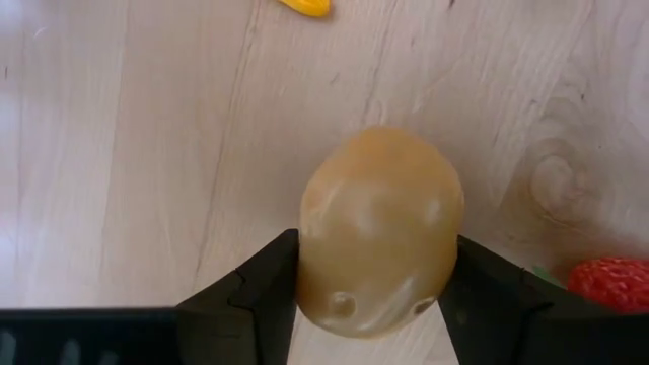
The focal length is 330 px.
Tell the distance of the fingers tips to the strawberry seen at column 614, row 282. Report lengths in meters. 0.069 m.
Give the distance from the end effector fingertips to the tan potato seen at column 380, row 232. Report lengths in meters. 0.039 m.
